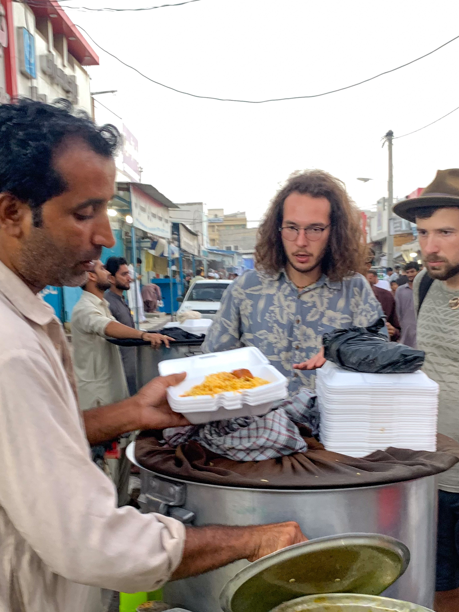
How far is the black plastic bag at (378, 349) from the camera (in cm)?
183.4
